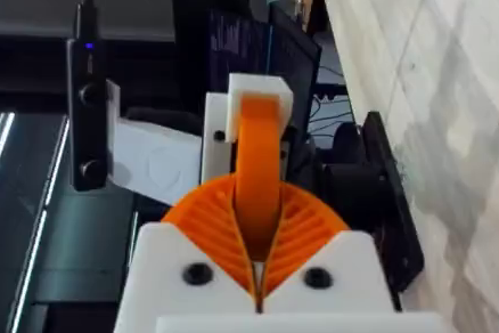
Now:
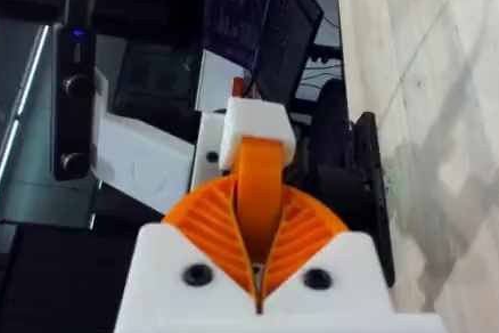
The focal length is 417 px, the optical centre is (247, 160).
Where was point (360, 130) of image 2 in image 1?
[368, 130]
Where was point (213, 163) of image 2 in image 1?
[221, 142]
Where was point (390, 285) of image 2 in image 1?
[422, 270]
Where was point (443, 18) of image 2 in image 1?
[423, 2]
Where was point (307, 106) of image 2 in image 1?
[323, 155]
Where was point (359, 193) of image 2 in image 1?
[374, 184]
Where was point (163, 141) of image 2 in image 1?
[172, 139]
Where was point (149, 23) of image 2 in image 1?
[163, 100]
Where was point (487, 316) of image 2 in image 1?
out of view
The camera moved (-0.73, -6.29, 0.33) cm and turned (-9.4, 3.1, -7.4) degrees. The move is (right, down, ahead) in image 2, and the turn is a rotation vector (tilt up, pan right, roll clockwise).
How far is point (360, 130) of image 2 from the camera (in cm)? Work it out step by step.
Match in image 1: (368, 130)
Lens distortion: small
Corrected for the turn = (368, 130) rotated by (9.4, -3.1, 7.4) degrees = (354, 76)
Parallax in y = 76 - 130 = -54 px
Pixels from centre = 76 - 160 = -84 px
Depth = (focal length · move down - pixels from centre · move ahead) / parallax = (417 · (-6.29) - (-84) · 0.33) / (-54) = (-2622.93 - (-27.72)) / (-54) = -2595.21 / (-54) = 48.1 cm
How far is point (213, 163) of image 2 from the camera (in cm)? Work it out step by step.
Match in image 1: (221, 142)
Lens distortion: small
Corrected for the turn = (221, 142) rotated by (9.4, -3.1, 7.4) degrees = (205, 67)
Parallax in y = 67 - 163 = -96 px
Pixels from centre = 67 - 160 = -93 px
Depth = (focal length · move down - pixels from centre · move ahead) / parallax = (417 · (-6.29) - (-93) · 0.33) / (-96) = (-2622.93 - (-30.69)) / (-96) = -2592.24 / (-96) = 27.0 cm
